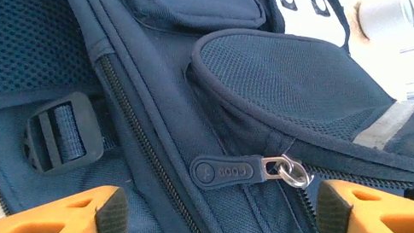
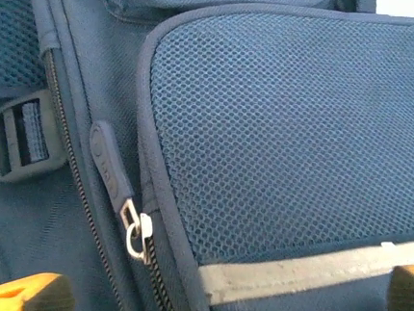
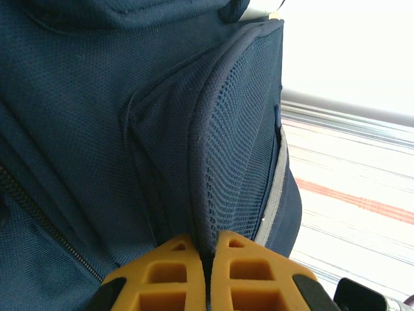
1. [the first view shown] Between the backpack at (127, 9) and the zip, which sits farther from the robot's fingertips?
backpack
